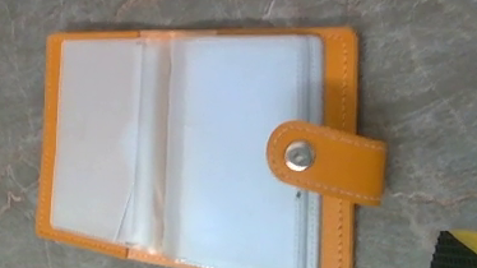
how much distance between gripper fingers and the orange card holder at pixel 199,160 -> Around 0.114 metres to the orange card holder at pixel 199,160.
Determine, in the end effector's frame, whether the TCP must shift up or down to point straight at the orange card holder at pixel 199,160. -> To aim directly at the orange card holder at pixel 199,160, the end effector must shift, in its own frame, down.
